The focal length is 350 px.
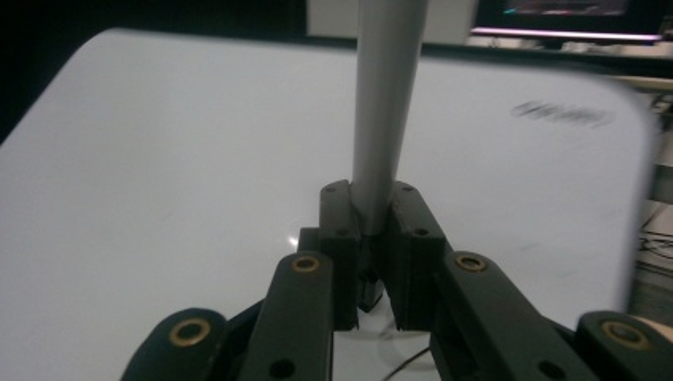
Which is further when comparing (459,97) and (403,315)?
(459,97)

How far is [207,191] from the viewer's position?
17.6cm

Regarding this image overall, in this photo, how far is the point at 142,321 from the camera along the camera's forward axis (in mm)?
155

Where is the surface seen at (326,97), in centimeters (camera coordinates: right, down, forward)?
(-0.5, -4.7, 17.7)

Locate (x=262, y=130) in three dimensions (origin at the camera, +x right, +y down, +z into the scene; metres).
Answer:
(-0.038, -0.031, 0.181)

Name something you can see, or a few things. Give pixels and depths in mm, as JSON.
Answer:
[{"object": "grey marker", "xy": [384, 96], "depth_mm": 68}]

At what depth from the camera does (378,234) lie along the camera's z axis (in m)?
0.097

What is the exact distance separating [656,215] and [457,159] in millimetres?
2170

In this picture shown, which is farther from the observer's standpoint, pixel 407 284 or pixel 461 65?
pixel 461 65

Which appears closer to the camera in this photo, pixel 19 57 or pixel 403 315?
pixel 403 315

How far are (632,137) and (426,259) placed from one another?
0.326 ft

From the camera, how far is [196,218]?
0.171 meters

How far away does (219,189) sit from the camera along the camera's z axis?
0.174m

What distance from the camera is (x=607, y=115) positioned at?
12.4cm

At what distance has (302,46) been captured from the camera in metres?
0.200

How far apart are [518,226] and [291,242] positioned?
0.088 metres

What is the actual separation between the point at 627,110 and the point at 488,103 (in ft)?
0.153

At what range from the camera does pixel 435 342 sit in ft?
0.255
